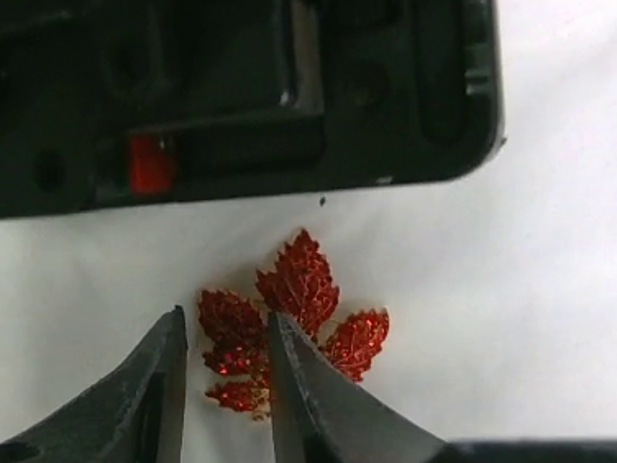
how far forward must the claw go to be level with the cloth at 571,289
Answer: 1.7 cm from the fingertips.
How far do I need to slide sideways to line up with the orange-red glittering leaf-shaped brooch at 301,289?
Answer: Should be 1.9 cm to the right.
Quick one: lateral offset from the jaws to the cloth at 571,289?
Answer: Around 9.0 cm to the right.
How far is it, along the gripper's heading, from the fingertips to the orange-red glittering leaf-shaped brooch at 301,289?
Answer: Around 1.4 cm forward.
